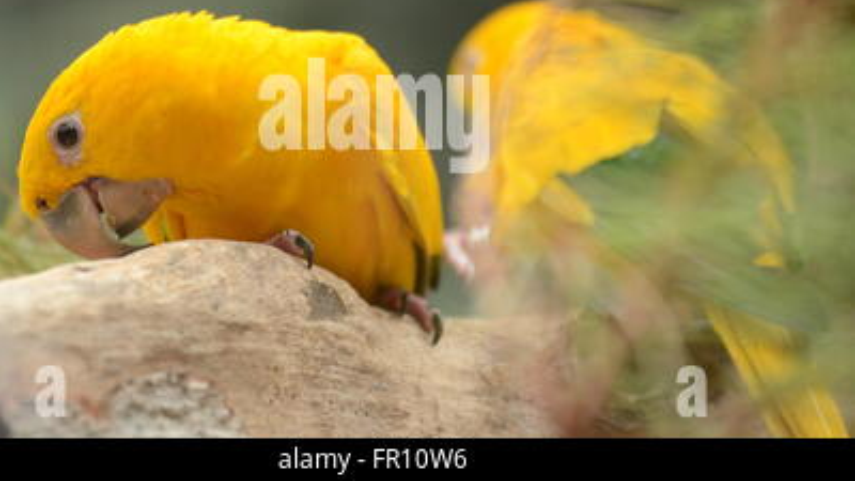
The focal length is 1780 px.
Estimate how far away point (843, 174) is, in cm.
86.1
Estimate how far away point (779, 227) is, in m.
0.857
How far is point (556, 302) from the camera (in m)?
0.946
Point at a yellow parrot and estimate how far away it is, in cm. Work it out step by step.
Pixel: (618, 116)
Endpoints: (499, 9), (845, 432)
Apparent span = sqrt((845 - 499)^2 + (432 - 9)^2) = 546 px
Physical span ≈ 29.0 cm
Depth = focal length * physical span / apparent span = 1780 * 29.0 / 546 = 94.5 cm
